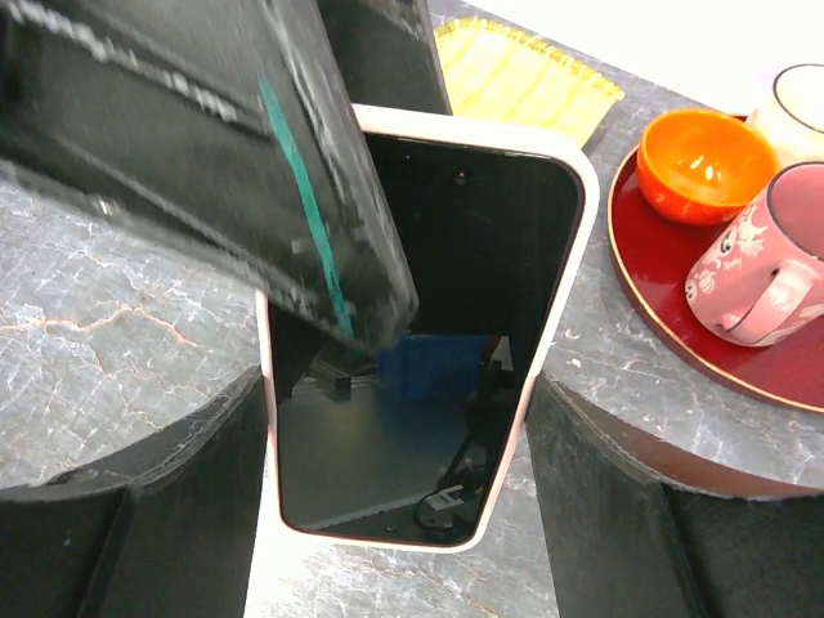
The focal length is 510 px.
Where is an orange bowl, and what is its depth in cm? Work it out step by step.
Pixel: (704, 161)
Endpoints: (654, 207), (741, 121)
Size in the image = √((741 - 654)² + (207 - 121)²) = 122 px
Real size ≈ 10.9 cm
Depth = focal length × real size / size in the image = 510 × 10.9 / 122 = 45.6 cm
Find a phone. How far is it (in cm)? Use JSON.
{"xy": [393, 443], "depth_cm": 15.3}
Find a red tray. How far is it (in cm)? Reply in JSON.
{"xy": [657, 251], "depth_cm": 43.7}
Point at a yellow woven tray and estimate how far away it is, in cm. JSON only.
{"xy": [505, 76], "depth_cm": 53.5}
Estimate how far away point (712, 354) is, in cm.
38.9
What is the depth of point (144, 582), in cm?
7.1
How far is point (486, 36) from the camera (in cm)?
54.4
